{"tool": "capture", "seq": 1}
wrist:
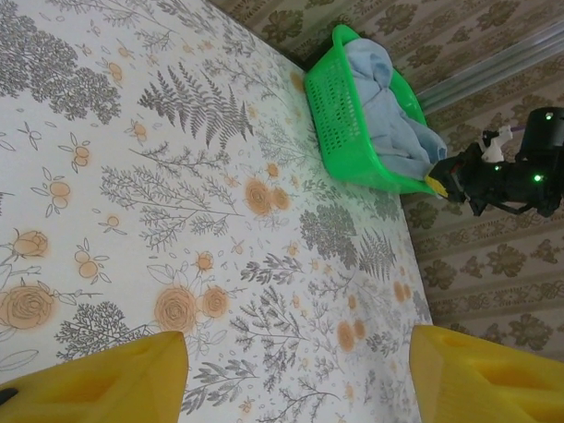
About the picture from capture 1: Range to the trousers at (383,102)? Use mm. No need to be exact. The camera sees the trousers at (383,102) at a depth of 613 millimetres.
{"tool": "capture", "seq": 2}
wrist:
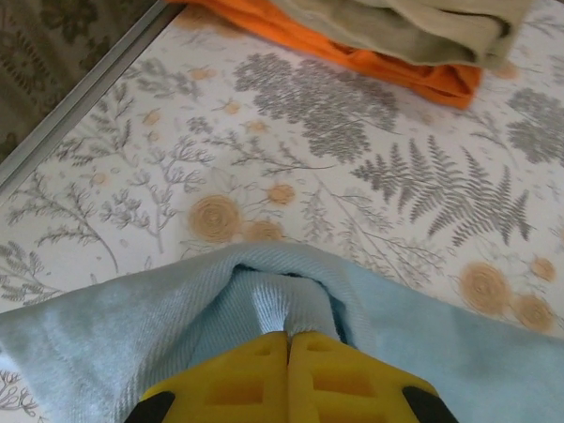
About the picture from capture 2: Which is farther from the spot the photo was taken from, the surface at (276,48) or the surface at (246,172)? Between the surface at (276,48) and the surface at (246,172), the more distant from the lens is the surface at (276,48).
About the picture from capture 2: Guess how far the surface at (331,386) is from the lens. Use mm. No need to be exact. The camera sees the surface at (331,386) at a depth of 71 millimetres.
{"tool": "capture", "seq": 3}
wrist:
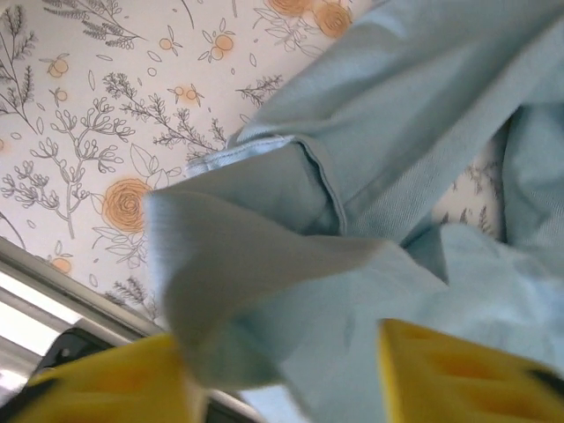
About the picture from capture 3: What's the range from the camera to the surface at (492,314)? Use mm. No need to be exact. Looking through the camera, the surface at (492,314) is about 306 millimetres away.
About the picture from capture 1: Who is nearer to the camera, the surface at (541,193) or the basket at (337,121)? Comparing the surface at (541,193) and the basket at (337,121), the smaller distance from the camera belongs to the surface at (541,193).
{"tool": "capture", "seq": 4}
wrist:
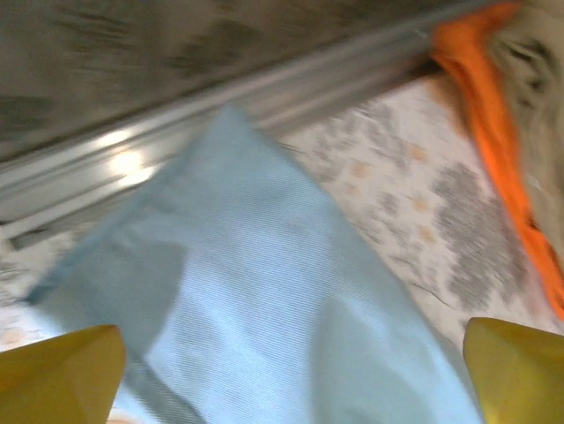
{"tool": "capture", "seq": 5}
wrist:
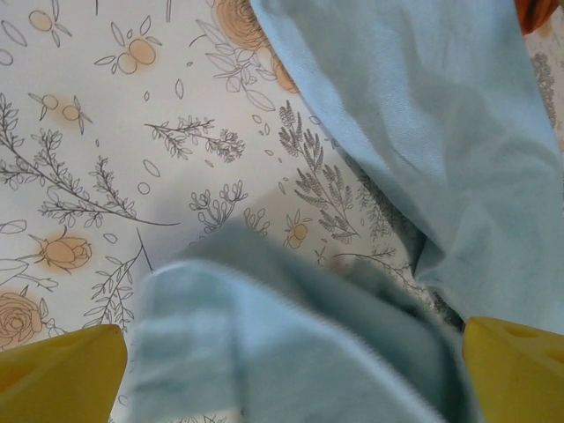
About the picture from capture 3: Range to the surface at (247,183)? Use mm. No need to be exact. Seen from the camera, the surface at (247,183) lies at a depth of 195 millimetres.
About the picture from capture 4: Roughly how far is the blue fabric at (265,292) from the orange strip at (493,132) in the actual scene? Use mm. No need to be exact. The straight-line distance between the blue fabric at (265,292) and the orange strip at (493,132) is 248 millimetres.
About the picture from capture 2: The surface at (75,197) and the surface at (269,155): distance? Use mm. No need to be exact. The actual distance between the surface at (75,197) and the surface at (269,155) is close to 154 millimetres.
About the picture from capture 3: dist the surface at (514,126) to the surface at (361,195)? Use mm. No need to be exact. Straight-line distance, the surface at (514,126) to the surface at (361,195): 159 millimetres.
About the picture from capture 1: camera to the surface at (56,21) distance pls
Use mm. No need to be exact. Looking through the camera, the surface at (56,21) is about 298 millimetres away.
